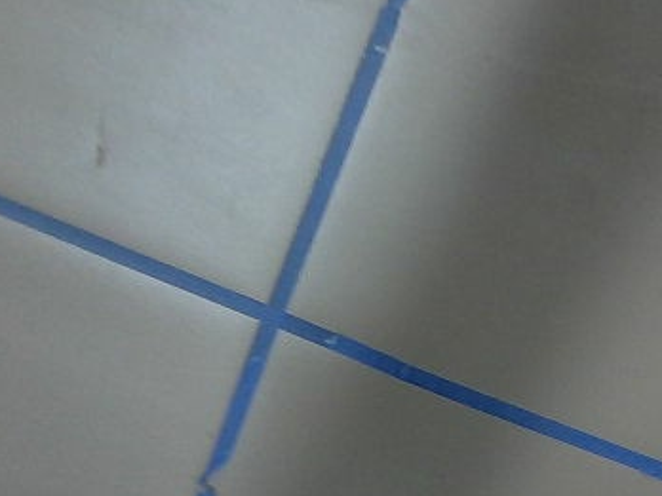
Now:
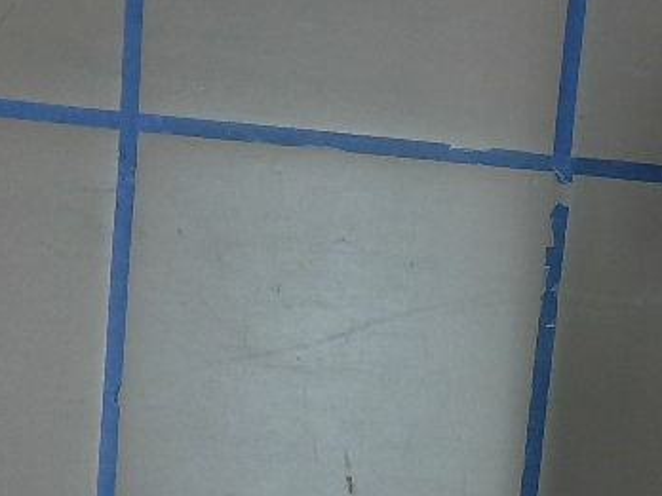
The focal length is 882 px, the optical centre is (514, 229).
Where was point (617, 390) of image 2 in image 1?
[436, 151]
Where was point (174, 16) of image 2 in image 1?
out of view
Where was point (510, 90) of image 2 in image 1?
out of view
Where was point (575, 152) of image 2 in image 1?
out of view
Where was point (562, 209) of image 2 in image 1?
out of view
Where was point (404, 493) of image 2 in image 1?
[158, 184]
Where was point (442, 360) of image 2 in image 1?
[240, 45]
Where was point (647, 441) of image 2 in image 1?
[453, 219]
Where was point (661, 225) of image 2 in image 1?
out of view
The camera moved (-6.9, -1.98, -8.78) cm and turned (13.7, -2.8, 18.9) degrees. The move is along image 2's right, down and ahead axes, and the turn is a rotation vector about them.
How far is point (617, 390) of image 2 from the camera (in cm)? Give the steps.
In image 1: (436, 151)
Lens distortion: small
Corrected for the turn = (436, 151) rotated by (-13.7, 2.8, -18.9) degrees = (492, 382)
Disparity in x = 492 − 617 = -125 px
Pixels from centre = 492 − 514 = -22 px
Depth = (focal length × move right − pixels from centre × move ahead) / disparity = (882 × (-6.9) − (-22) × (-8.78)) / (-125) = (-6085.8 − 193.16) / (-125) = -6278.96 / (-125) = 50.2 cm
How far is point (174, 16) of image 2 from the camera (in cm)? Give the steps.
In image 1: out of view, so can't triangulate
Depth by eye ≈ 48.2 cm
